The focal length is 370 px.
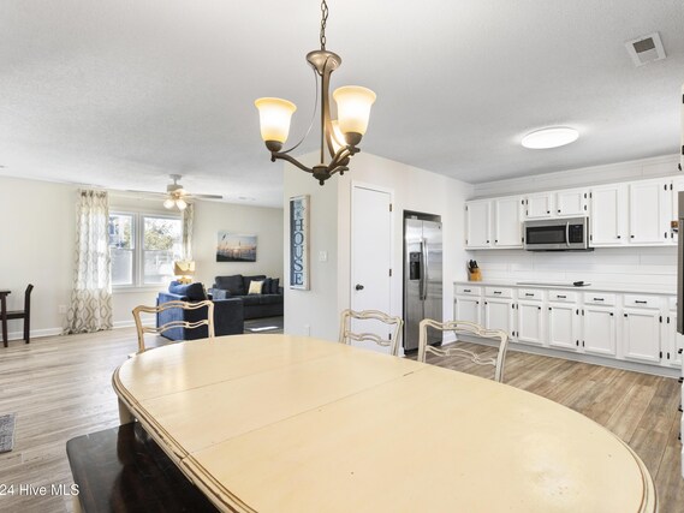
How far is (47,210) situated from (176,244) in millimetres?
2065

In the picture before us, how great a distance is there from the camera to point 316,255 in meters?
4.13

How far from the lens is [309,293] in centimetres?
423

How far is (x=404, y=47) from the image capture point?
2097 millimetres

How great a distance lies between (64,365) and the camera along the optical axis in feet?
14.3

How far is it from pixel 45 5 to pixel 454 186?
4834mm

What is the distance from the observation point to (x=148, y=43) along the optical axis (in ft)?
7.03

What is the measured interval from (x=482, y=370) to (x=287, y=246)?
2.63m

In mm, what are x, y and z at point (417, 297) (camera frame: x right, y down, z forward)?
(994, 533, 4773)

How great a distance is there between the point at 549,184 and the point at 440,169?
5.24 ft

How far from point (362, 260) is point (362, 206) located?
0.61m

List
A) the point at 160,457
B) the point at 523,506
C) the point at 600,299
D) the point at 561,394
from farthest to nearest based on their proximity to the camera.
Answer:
1. the point at 600,299
2. the point at 561,394
3. the point at 160,457
4. the point at 523,506

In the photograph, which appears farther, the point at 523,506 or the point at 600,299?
the point at 600,299

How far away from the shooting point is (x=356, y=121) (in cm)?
156

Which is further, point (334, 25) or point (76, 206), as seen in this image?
point (76, 206)

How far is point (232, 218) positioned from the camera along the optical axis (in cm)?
825

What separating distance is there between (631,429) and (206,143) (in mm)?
4481

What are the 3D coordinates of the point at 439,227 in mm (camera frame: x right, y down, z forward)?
(1369, -403, 5115)

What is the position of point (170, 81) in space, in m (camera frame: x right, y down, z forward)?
(-1.18, -1.21, 2.58)

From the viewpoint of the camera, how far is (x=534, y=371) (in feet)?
13.0

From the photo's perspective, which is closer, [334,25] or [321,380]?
[321,380]

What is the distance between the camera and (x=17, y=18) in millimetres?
1941

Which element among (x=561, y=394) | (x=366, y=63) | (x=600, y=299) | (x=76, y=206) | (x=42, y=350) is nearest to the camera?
(x=366, y=63)
